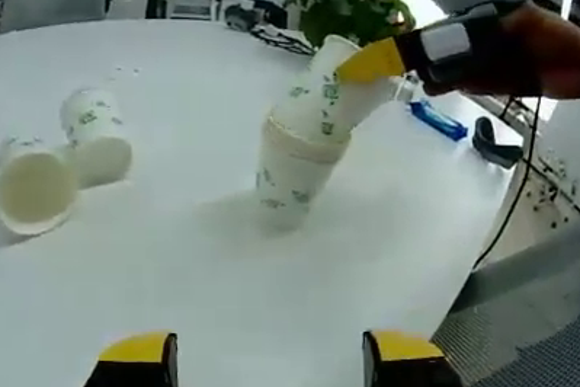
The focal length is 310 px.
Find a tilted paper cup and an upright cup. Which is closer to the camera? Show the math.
Tilted paper cup: pixel (332, 93), depth ≈ 21.7 cm
Upright cup: pixel (290, 176), depth ≈ 25.1 cm
Comparison: 21.7 < 25.1
Answer: tilted paper cup
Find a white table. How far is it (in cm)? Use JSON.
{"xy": [162, 264], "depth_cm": 22.8}
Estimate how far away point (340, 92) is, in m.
0.21
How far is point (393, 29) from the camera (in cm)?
69.5
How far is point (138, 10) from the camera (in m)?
2.17
